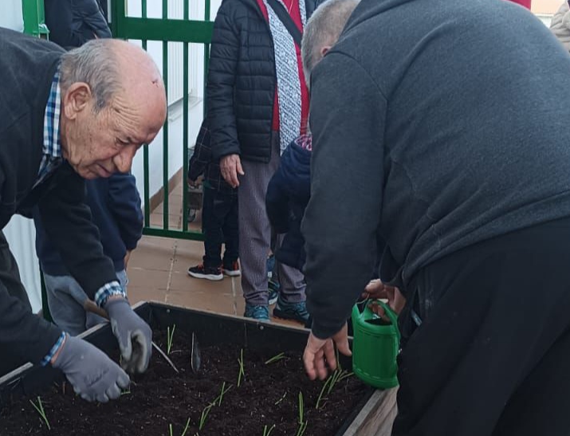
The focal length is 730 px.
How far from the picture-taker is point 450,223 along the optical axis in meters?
1.53

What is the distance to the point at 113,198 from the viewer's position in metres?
2.75

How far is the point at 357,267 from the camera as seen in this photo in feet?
5.52

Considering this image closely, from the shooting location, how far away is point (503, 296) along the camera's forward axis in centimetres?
150

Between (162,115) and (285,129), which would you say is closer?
(162,115)

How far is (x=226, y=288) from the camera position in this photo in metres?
4.37

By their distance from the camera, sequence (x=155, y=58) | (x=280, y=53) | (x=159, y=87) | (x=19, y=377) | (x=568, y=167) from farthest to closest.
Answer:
(x=155, y=58) > (x=280, y=53) > (x=19, y=377) > (x=159, y=87) > (x=568, y=167)

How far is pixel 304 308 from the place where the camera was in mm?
3802

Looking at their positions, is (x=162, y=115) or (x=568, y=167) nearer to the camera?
(x=568, y=167)

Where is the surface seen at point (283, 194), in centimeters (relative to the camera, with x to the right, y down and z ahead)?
(-1, -9, 275)

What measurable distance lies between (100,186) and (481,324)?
1.64m

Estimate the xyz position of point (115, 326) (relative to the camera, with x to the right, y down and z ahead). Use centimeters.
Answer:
(-53, 34, 228)

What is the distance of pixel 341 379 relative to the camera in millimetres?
2402

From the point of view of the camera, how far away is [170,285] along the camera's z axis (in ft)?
14.3

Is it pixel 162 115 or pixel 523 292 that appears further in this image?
pixel 162 115

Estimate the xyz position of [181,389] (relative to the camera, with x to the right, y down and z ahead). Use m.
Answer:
(-0.33, 0.55, 2.34)

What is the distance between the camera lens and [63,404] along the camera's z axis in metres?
2.20

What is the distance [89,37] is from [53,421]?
6.36ft

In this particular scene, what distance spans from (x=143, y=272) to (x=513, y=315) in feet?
10.8

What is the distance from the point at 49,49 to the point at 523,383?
56.1 inches

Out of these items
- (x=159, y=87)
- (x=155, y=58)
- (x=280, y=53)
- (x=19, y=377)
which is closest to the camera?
(x=159, y=87)

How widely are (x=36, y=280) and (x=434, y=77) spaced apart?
2579 mm

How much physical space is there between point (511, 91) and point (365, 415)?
990mm
